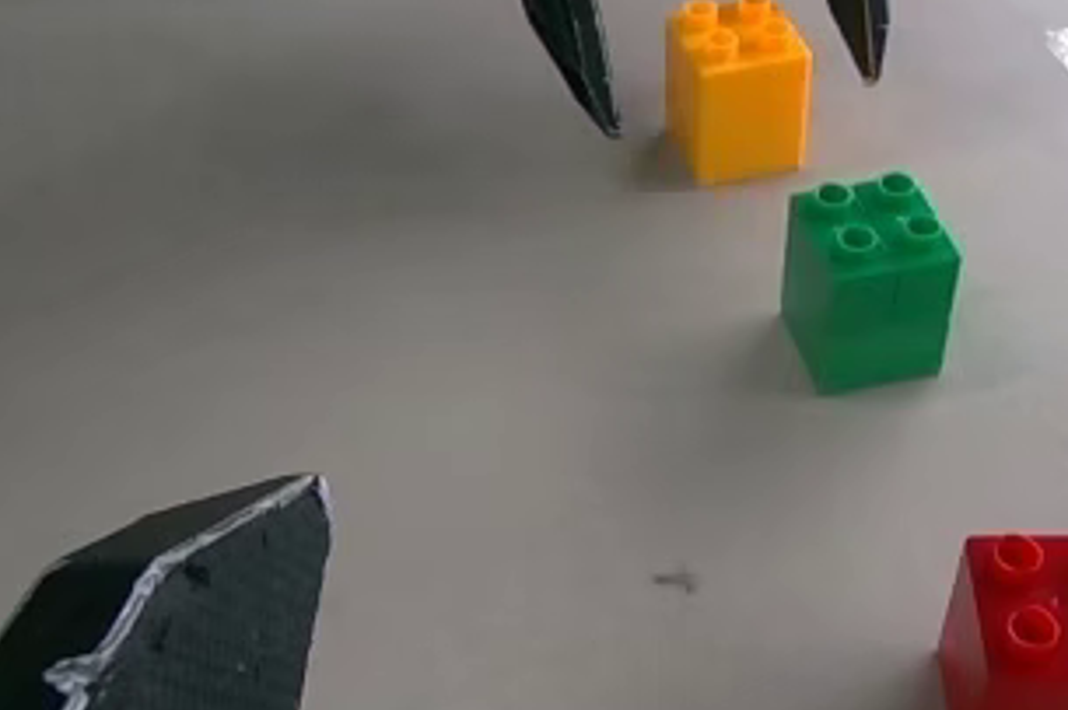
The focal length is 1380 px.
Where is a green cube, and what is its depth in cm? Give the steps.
Pixel: (873, 264)
Edges: (854, 186), (886, 379)
Apparent size = sqrt((886 - 854)^2 + (379 - 186)^2) = 196 px
Actual size ≈ 4.5 cm
Depth = focal length * actual size / apparent size = 1380 * 4.5 / 196 = 31.7 cm
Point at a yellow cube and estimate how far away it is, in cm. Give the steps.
Pixel: (740, 64)
Edges: (738, 1), (738, 180)
Apparent size = 180 - 1 = 179 px
Actual size ≈ 4.7 cm
Depth = focal length * actual size / apparent size = 1380 * 4.7 / 179 = 36.2 cm
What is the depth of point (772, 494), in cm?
29.8
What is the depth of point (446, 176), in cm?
37.4
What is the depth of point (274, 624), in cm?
9.1
